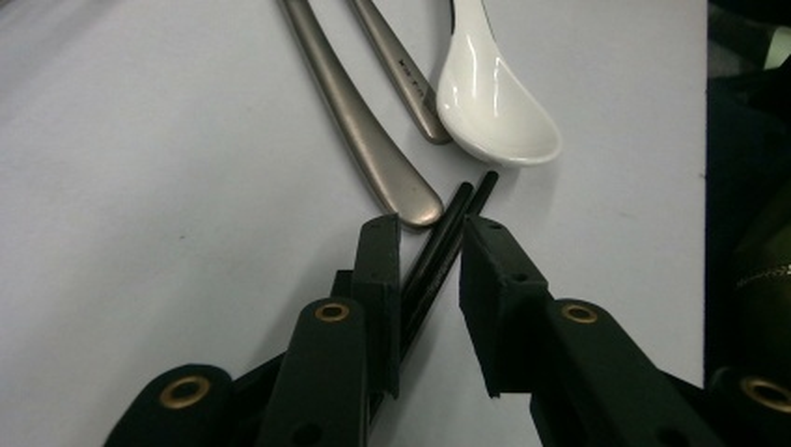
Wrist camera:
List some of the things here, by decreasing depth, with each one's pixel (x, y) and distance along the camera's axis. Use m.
1. metal cutlery handle: [416, 92], 0.154 m
2. white spoon: [480, 101], 0.146 m
3. metal cutlery handle: [400, 189], 0.135 m
4. black chopstick: [441, 235], 0.134 m

